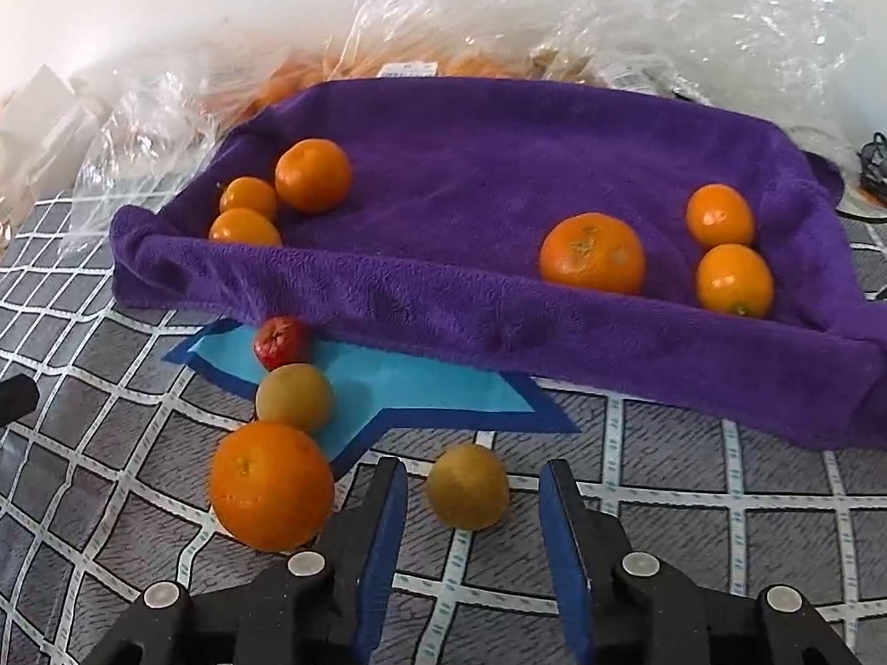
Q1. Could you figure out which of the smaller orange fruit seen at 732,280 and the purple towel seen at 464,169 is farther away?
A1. My answer is the purple towel.

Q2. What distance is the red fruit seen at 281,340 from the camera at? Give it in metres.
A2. Roughly 0.171 m.

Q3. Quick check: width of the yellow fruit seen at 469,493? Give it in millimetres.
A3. Looks like 23 mm.

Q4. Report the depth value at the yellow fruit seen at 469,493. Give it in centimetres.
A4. The yellow fruit seen at 469,493 sits about 13.0 cm away.

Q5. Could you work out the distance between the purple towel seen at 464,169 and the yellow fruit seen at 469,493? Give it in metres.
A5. Close to 0.199 m.

